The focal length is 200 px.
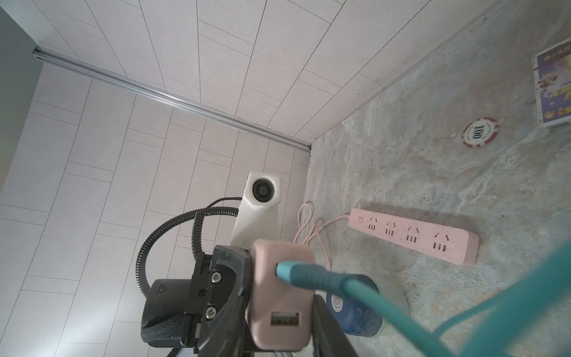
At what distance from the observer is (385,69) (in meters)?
0.46

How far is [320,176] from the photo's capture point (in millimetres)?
716

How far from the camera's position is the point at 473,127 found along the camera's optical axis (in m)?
0.30

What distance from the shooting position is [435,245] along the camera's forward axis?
28.9cm

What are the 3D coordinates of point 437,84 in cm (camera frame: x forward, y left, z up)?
(36.5, -29.5, 17.9)

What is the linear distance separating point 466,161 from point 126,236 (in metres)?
0.88

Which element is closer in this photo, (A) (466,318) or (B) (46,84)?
(A) (466,318)

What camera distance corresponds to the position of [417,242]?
1.034 ft

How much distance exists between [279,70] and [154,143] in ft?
1.63

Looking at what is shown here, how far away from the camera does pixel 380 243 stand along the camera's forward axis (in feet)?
1.36

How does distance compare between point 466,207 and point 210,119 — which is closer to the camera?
point 466,207

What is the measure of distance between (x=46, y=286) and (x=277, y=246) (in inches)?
34.47

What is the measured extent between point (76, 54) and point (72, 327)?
2.535 feet

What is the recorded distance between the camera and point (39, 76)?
2.069 feet

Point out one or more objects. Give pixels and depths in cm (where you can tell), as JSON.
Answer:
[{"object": "teal cable", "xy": [355, 291]}, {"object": "dark blue grinder", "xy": [348, 318], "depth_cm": 30.3}]

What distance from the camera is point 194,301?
18.8 cm

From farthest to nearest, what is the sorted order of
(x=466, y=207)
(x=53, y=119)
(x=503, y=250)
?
(x=53, y=119)
(x=466, y=207)
(x=503, y=250)

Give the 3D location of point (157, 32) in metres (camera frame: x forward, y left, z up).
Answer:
(0.491, 0.291, 0.360)
